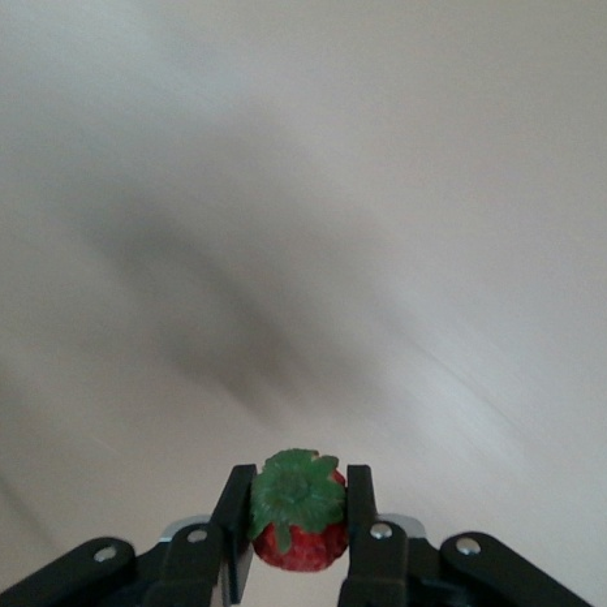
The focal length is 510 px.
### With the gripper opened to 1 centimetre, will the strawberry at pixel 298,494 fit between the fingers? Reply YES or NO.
NO

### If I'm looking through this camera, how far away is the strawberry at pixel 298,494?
13.7 centimetres from the camera.

